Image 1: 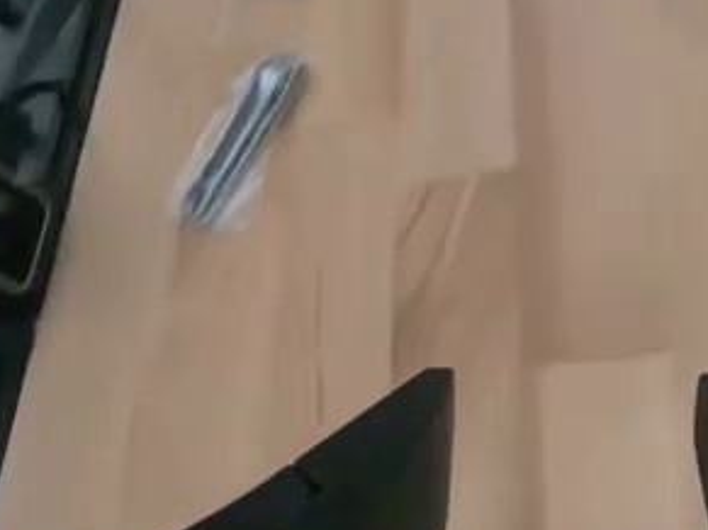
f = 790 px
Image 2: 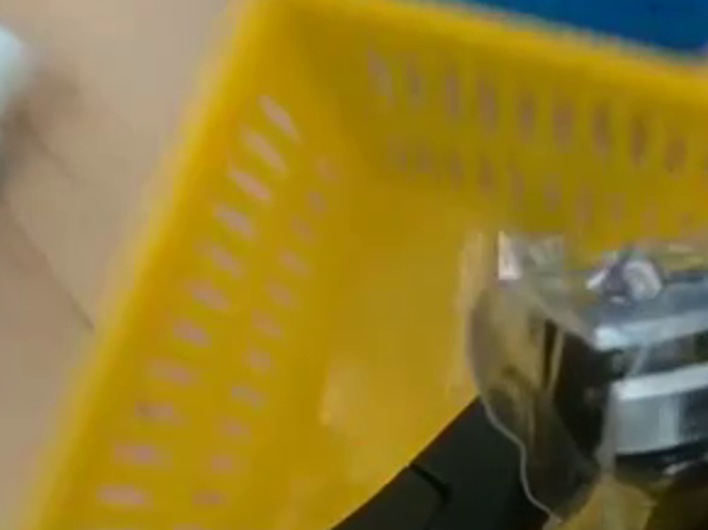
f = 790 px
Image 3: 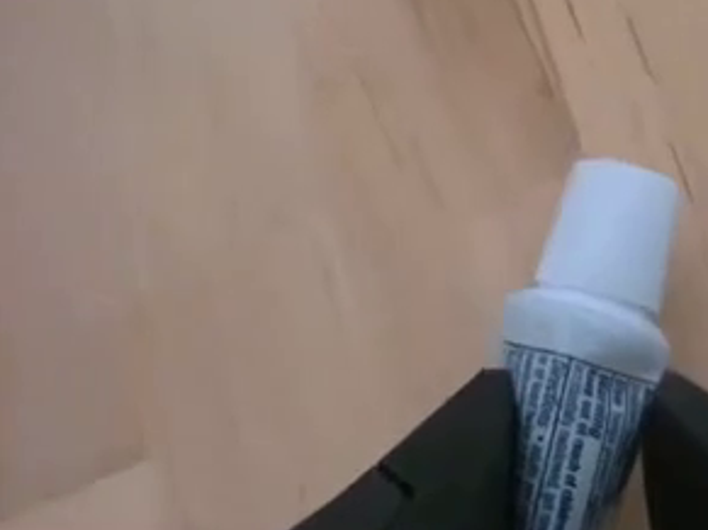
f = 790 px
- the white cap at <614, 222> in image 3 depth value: 9.8 cm
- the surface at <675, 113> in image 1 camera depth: 27.1 cm
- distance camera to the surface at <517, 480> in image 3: 9.5 cm
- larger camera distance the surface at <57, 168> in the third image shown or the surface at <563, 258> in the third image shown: The surface at <57, 168> in the third image shown
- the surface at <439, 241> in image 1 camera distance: 28.6 cm
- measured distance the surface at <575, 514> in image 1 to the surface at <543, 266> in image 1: 8.3 cm
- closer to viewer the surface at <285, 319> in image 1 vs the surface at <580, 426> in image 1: The surface at <580, 426> in image 1
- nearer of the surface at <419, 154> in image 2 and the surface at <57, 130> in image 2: The surface at <419, 154> in image 2
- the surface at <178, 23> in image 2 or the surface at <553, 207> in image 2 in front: The surface at <553, 207> in image 2
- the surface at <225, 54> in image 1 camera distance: 37.1 cm
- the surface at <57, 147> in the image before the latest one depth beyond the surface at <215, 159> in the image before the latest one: 7.2 cm
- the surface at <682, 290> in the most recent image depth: 11.8 cm
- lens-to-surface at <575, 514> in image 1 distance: 22.7 cm
